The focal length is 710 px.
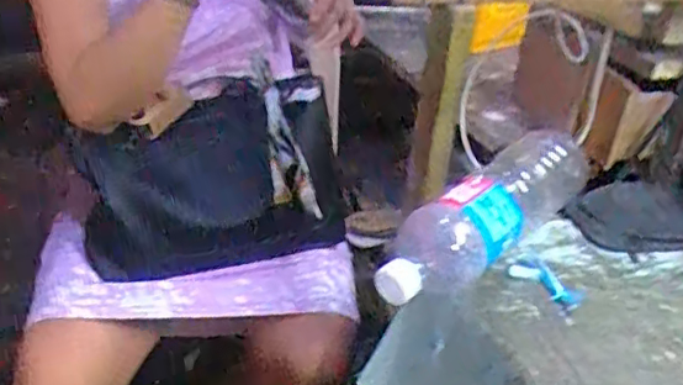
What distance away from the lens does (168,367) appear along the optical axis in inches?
41.28

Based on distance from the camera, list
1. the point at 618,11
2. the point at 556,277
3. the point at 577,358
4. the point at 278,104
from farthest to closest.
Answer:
the point at 278,104 > the point at 618,11 > the point at 556,277 > the point at 577,358

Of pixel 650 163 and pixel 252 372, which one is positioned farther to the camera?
pixel 252 372

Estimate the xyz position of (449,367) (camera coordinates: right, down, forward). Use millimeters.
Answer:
(96, 155, 630)

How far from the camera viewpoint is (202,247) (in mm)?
1021

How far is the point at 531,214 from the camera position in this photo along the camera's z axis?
2.198ft

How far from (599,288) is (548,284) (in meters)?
0.05

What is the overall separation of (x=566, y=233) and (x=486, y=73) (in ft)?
1.53

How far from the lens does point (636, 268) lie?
2.163 ft

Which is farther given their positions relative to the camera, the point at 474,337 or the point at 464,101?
the point at 464,101

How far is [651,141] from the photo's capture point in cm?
75.5

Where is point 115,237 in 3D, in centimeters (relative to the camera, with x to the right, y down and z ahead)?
(-29.5, 5.9, 92.5)

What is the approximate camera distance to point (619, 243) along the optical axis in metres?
0.69

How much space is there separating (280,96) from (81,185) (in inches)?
10.18

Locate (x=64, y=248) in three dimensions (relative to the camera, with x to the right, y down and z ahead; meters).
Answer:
(-0.355, 0.072, 0.909)

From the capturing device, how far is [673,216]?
72.7cm

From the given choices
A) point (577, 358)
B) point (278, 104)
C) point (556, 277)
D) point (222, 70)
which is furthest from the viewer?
point (222, 70)

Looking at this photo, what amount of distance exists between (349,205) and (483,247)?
0.60 m

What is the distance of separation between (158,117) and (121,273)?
0.707 ft

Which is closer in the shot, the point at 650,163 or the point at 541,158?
the point at 541,158

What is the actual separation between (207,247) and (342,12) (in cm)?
38.3

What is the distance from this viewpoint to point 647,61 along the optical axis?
28.34 inches

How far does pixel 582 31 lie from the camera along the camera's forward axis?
0.76 m
